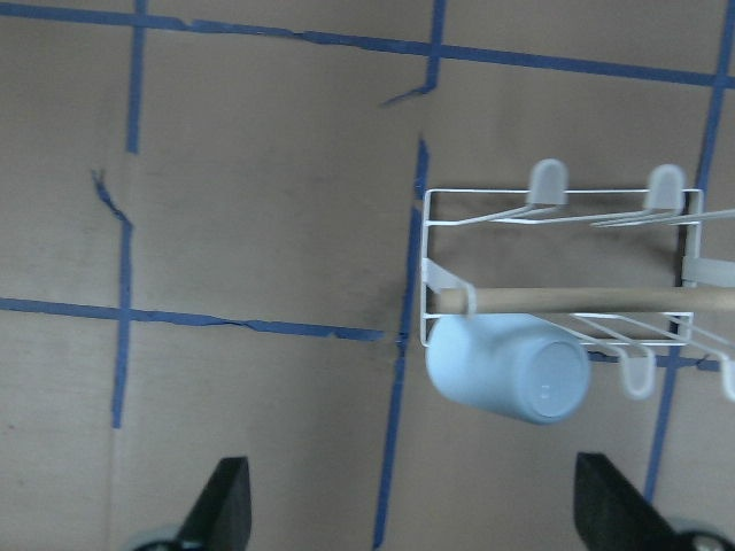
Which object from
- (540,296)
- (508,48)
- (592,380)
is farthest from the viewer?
(592,380)

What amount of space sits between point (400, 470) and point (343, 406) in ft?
0.252

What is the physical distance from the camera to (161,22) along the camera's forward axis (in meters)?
0.421

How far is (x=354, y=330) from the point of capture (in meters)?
0.455

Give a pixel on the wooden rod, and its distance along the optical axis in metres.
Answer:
[574,301], 0.277 metres

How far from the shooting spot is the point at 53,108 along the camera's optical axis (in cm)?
42.8

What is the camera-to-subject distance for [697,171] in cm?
44.3

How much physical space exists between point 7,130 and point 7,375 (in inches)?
8.15

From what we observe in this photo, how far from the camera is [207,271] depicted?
446 mm

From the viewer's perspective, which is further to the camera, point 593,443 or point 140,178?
point 593,443

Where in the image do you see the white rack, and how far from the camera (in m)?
(550, 179), 0.291 m

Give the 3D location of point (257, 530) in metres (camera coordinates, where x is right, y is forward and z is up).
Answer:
(-0.104, 0.476, -0.233)

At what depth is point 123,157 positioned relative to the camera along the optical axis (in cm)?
43.4

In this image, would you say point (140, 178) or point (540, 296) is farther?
point (140, 178)

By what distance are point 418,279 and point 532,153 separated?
0.141 meters

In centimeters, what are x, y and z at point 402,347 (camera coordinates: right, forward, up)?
(2.4, 45.8, -6.5)

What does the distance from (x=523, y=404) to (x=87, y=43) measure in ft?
1.388

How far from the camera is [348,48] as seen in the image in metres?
0.427

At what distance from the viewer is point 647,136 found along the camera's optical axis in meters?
0.439
